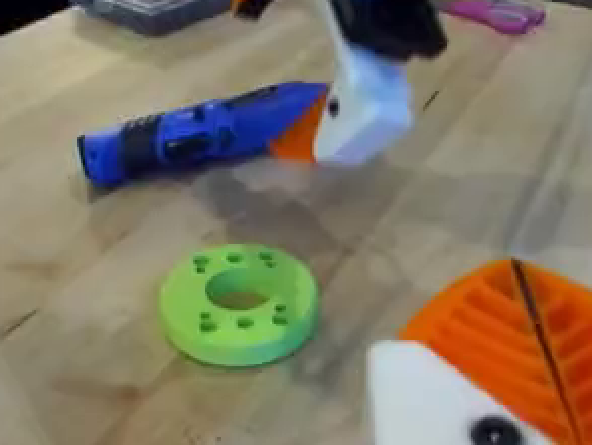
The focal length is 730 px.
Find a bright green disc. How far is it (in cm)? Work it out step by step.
Location: (242, 292)
Edges: (160, 305), (319, 305)
Span in pixels = 319 − 160 = 159 px
Physical span ≈ 8.8 cm
Distance = focal length × physical span ÷ span in pixels = 730 × 8.8 ÷ 159 = 40.4 cm
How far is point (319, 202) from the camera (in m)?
0.53
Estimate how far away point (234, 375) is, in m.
0.39
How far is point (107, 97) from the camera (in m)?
0.64
